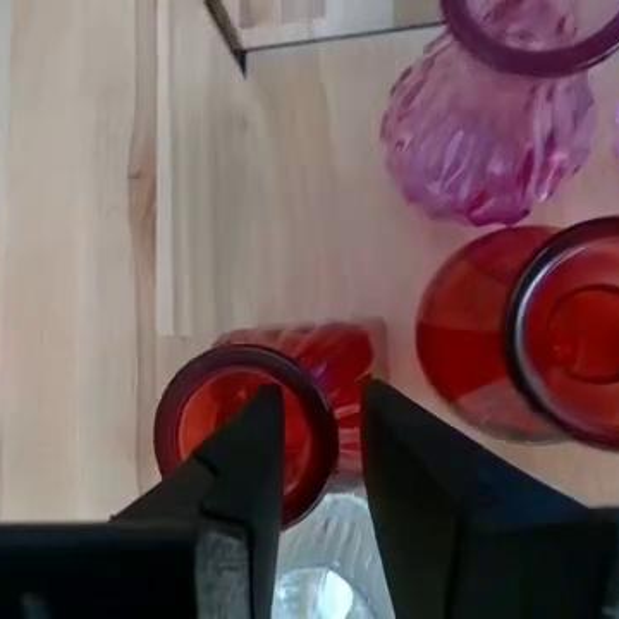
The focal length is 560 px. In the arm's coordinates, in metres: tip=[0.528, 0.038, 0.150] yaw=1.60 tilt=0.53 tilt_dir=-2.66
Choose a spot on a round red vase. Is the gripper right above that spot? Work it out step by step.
Round red vase: at (602, 330)
Going straight down, the gripper lands at: (322, 407)
Offset right in the picture ~ 0.054 m
Offset up in the picture ~ 0.015 m
Picture right, in the arm's axes = (cos(yaw), sin(yaw)) = (cos(1.60), sin(1.60)) = (-0.029, 1.000)
Picture up, in the arm's axes = (-sin(yaw), cos(yaw)) = (-1.000, -0.029)
Move = offset right * picture right + offset up * picture up = 0.054 * (-0.029, 1.000) + 0.015 * (-1.000, -0.029) = (-0.017, 0.054) m
New position = tip + move = (0.528, 0.038) + (-0.017, 0.054) = (0.511, 0.092) m
Distance to move = sqrt((-0.017)**2 + 0.054**2) = 0.057 m
Lined up (within 0.02 m)? 0.057 >= 0.02, so no
